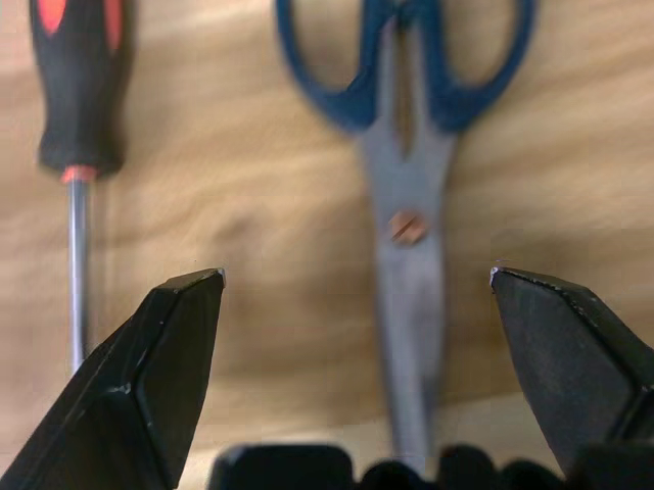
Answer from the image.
Camera-to-spot at pixel column 522, row 352 range?

8.8 cm

What's the camera's distance to the spot at pixel column 544, row 155?

11.1 cm

How far away from the viewer does the spot at pixel column 153, row 200 sit?

12.5 cm

how far away is the spot at pixel column 421, row 302 from the camera in this shot

10.5 cm

What depth would a depth sensor at the camera report for the spot at pixel column 147, row 198?

12.5 cm

What distance separates the spot at pixel column 291, row 429 from the camera?

10.8 cm

